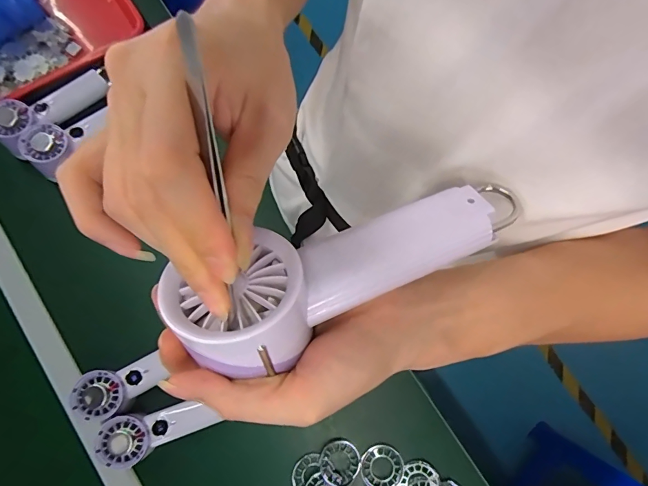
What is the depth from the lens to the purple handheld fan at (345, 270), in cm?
20.8
